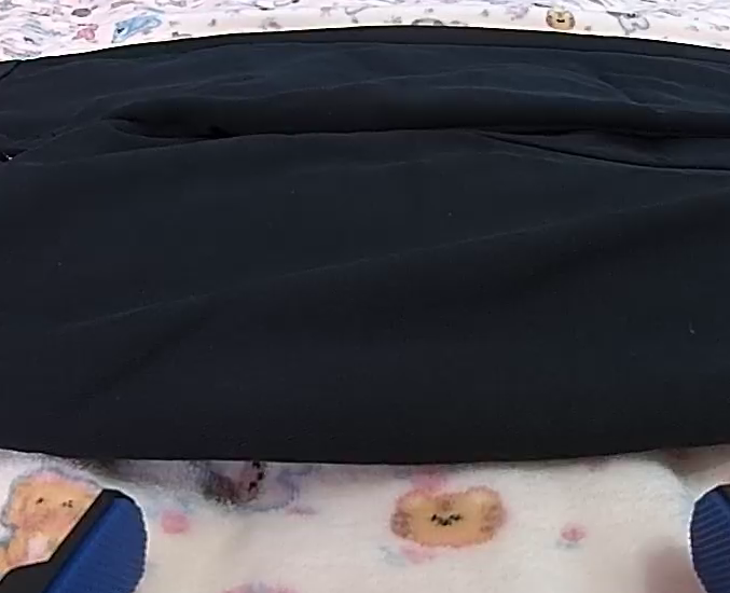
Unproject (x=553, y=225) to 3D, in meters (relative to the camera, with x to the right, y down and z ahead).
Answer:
(0.056, -0.021, 0.191)

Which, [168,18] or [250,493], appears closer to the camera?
[250,493]

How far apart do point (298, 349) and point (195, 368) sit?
24 mm

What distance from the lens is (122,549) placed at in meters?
0.103

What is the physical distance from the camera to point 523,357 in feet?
0.491

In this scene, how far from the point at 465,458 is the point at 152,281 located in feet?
0.321

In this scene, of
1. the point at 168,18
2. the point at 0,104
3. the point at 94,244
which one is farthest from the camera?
the point at 168,18

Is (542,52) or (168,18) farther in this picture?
(168,18)

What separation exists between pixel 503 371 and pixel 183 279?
0.292 feet

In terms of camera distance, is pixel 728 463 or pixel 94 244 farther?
pixel 94 244

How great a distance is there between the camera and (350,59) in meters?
0.362

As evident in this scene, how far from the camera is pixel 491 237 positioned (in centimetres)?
18.2

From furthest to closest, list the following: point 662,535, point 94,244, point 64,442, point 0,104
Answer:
1. point 0,104
2. point 94,244
3. point 64,442
4. point 662,535

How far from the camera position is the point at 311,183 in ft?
0.732

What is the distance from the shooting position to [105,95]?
0.357m

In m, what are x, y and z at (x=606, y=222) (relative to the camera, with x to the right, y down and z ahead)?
(0.072, -0.023, 0.190)

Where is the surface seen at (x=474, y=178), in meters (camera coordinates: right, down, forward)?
(0.036, -0.039, 0.216)

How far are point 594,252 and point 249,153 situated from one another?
12.8cm

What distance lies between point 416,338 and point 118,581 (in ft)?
0.279

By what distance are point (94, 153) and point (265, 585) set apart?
0.187 m

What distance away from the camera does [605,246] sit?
0.608ft

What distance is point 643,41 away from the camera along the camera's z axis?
40.7 cm

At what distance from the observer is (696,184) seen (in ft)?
0.682
